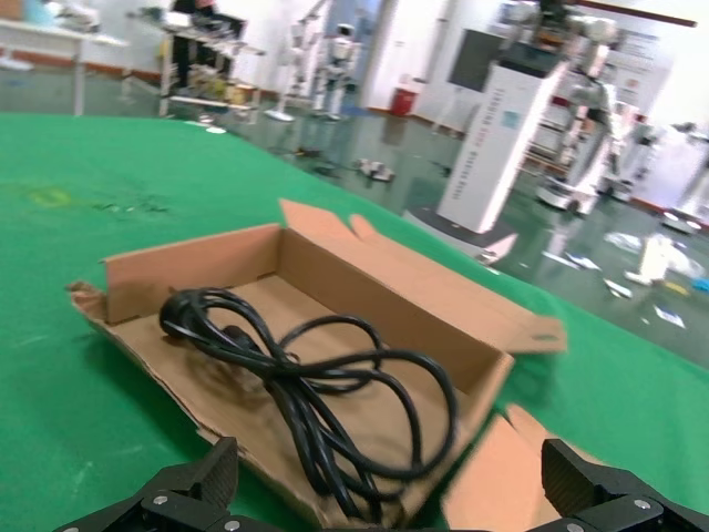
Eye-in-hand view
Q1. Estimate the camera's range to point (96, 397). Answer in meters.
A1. 0.262 m, roughly.

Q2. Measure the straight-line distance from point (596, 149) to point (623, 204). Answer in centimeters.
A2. That's roughly 165.5 cm.

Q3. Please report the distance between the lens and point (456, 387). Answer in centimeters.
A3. Around 36.4 cm.

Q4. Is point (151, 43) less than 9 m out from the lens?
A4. Yes.

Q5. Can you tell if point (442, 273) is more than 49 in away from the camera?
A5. No.

